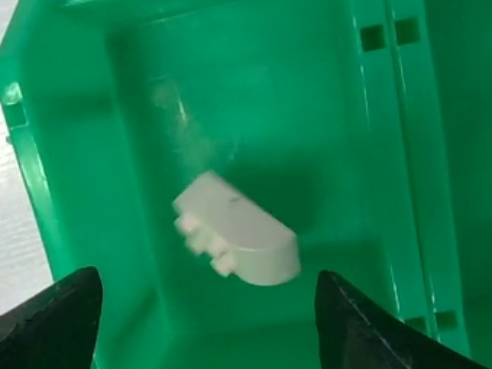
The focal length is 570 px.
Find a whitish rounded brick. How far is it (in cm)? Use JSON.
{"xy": [239, 233], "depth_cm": 21.3}
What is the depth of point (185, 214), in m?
0.223
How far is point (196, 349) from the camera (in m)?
0.255
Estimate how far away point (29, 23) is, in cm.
18.9
